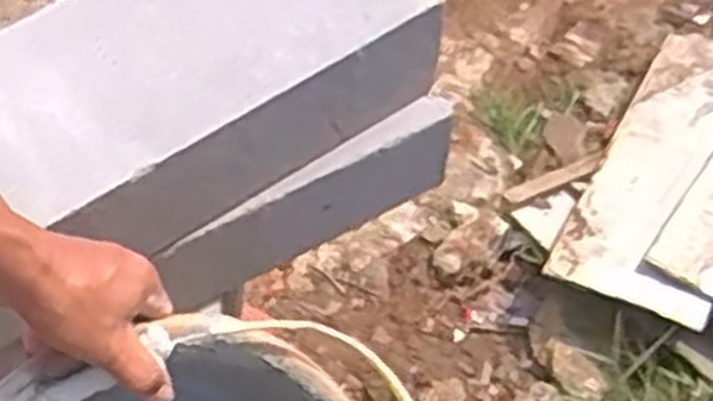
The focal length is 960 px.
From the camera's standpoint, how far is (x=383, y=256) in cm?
137.5

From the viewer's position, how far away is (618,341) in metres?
1.273

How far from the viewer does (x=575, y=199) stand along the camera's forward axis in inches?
56.27

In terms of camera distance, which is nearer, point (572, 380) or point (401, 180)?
point (401, 180)

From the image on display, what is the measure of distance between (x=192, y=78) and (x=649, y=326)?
766 millimetres

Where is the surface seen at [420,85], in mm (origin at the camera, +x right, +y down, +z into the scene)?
(50, -94, 829)

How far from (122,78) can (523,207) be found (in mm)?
818

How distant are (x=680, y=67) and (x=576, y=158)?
0.276 m

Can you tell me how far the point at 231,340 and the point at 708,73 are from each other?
1.303 m

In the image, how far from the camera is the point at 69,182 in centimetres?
65.3

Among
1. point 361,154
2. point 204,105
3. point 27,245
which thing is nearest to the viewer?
point 27,245

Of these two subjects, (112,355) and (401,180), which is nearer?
(112,355)

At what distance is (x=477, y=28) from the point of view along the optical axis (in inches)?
67.76

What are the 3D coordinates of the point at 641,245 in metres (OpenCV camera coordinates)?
(0.369, 0.063, 1.331)

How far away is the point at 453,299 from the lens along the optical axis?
1.361 m

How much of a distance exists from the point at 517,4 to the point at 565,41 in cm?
11.4

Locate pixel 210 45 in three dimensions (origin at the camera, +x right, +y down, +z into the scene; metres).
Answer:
(-0.115, -0.120, 0.748)

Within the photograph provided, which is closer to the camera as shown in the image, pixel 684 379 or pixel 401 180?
pixel 401 180

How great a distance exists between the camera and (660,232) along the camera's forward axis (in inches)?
53.06

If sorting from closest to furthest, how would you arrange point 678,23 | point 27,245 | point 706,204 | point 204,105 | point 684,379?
1. point 27,245
2. point 204,105
3. point 684,379
4. point 706,204
5. point 678,23

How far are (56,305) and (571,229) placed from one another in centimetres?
99.6

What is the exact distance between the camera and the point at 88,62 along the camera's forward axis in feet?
2.424

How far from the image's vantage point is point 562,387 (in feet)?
4.206
